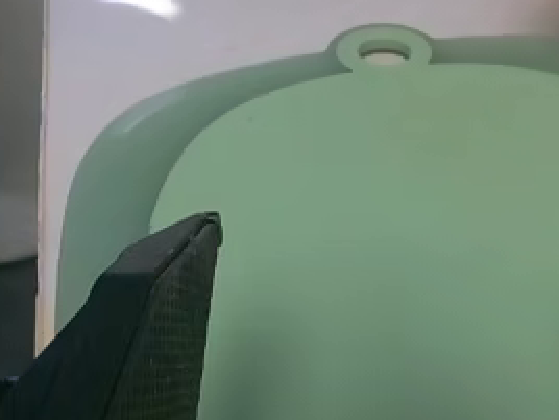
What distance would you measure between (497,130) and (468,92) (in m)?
0.024

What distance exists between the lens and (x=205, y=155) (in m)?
0.258

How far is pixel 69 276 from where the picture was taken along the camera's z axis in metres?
0.219

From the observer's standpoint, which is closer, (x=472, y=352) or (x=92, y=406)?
(x=92, y=406)

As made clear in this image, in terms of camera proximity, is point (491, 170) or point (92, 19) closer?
point (491, 170)

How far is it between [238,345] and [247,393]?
0.049 ft

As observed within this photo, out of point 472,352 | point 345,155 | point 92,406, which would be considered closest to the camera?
point 92,406

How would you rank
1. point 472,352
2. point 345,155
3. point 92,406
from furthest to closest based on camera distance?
point 345,155 > point 472,352 > point 92,406

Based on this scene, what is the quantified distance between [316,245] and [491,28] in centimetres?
14.1

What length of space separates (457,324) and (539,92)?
0.379ft

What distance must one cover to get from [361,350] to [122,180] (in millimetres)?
92

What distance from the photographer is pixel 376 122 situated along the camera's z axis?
27.2cm

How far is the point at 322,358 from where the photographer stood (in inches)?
7.84

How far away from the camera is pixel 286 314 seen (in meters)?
0.211

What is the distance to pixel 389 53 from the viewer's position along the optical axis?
1.022 ft

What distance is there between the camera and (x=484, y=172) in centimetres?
25.0

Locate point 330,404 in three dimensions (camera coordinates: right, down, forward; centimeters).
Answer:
(1.2, 4.4, 18.9)

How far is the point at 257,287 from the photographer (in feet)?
0.716

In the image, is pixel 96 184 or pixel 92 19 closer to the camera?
pixel 96 184

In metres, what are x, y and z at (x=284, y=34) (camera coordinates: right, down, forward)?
(0.003, -0.067, 0.315)

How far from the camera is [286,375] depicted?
0.197 m

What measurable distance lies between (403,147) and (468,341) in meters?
0.081

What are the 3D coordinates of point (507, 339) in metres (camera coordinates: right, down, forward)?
(0.057, 0.032, 0.199)
